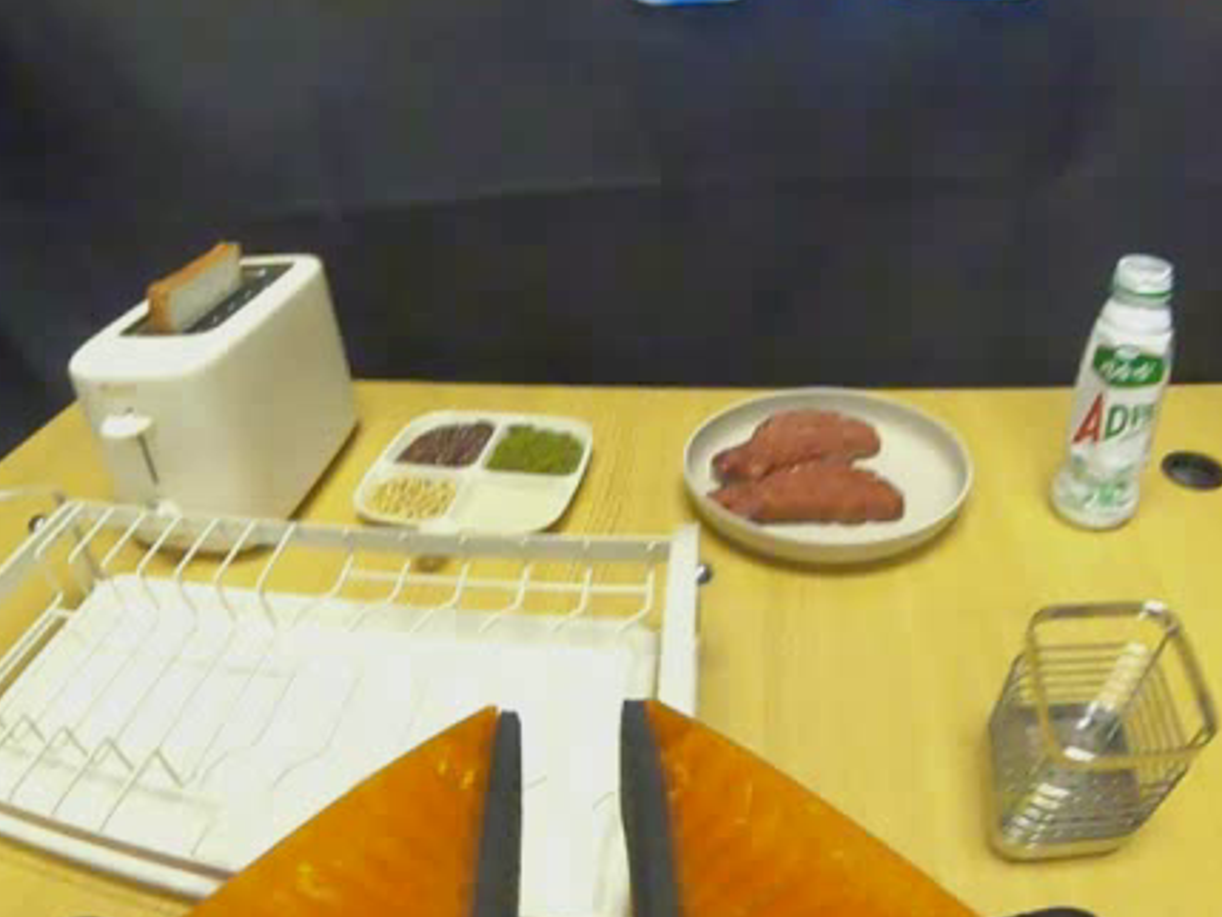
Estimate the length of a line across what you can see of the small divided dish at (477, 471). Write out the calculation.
Actual size ≈ 16.2 cm
Edges: (369, 469), (586, 476)
Apparent size = √((586 − 369)² + (476 − 469)²) = 217 px
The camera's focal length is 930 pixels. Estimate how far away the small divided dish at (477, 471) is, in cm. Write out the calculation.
Distance = focal length × actual size / apparent size = 930 × 16.2 / 217 = 69.4 cm
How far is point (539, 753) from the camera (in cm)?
40.3
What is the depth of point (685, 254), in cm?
82.5
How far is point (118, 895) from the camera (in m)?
0.312
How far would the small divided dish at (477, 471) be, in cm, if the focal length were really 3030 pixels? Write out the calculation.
Distance = focal length × actual size / apparent size = 3030 × 16.2 / 217 = 226.2 cm
